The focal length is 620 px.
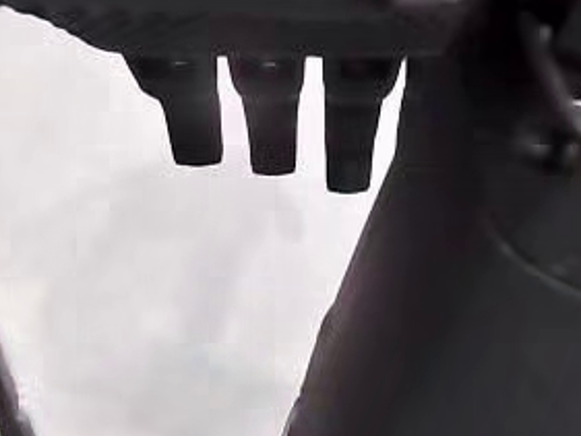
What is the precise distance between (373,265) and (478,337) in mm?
17

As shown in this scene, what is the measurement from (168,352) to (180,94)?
1.767 ft

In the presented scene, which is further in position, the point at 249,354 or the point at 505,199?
the point at 249,354

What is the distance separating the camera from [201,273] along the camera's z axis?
58.1 centimetres

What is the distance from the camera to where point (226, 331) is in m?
0.581

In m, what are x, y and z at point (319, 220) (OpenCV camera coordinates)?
(0.024, 0.001, 0.486)

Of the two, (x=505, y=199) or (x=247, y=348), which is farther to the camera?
(x=247, y=348)

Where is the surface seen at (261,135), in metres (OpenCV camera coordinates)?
(-0.007, -0.021, 0.155)

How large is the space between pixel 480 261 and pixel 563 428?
22 mm

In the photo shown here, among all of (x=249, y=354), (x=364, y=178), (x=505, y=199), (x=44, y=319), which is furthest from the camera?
(x=44, y=319)

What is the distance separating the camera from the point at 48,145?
0.667 meters

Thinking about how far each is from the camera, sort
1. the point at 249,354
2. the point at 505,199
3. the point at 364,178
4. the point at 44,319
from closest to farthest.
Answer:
the point at 505,199, the point at 364,178, the point at 249,354, the point at 44,319

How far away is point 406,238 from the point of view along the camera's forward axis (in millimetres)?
72

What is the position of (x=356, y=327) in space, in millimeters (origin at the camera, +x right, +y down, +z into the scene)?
(9, 15, 82)

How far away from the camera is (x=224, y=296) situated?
1.872ft

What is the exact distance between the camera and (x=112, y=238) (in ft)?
2.111

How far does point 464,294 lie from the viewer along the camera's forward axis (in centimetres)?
6.7

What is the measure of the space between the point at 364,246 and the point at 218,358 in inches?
21.04

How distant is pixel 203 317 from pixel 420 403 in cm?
53.2

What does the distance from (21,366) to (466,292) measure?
2.745ft

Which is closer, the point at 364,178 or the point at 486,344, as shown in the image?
the point at 486,344

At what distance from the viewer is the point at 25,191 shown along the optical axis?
71.2 centimetres

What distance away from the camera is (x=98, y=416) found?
28.95 inches
